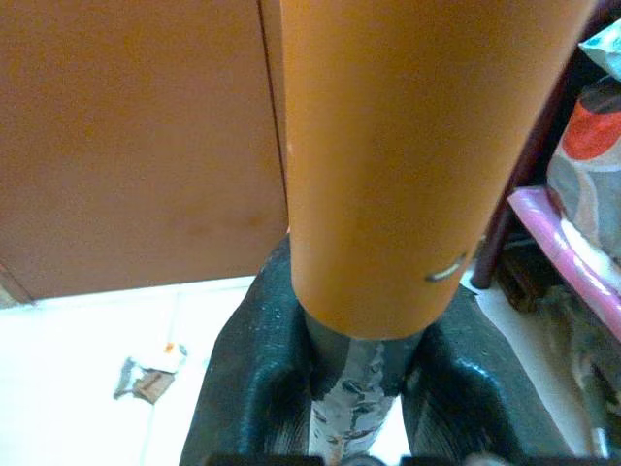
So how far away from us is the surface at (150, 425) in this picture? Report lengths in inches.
Roughly 32 inches
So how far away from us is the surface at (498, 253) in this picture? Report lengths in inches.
Roughly 38 inches
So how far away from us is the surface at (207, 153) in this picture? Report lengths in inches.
Roughly 35 inches
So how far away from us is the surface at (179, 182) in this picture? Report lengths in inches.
Roughly 36 inches
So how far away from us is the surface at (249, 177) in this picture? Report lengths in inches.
Roughly 37 inches
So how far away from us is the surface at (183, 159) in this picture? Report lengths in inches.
Roughly 35 inches
